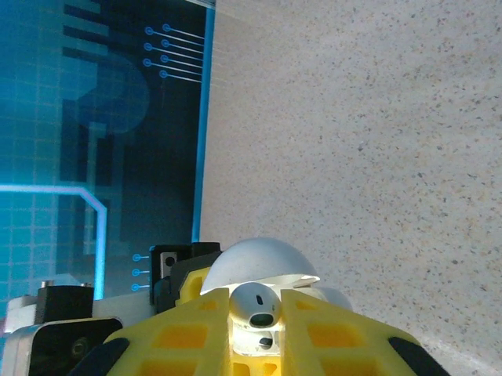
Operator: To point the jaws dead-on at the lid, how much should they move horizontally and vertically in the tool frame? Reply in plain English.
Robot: The move is 0.1 centimetres right and 0.7 centimetres up.
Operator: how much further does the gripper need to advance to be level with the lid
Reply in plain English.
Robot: 1.1 centimetres.
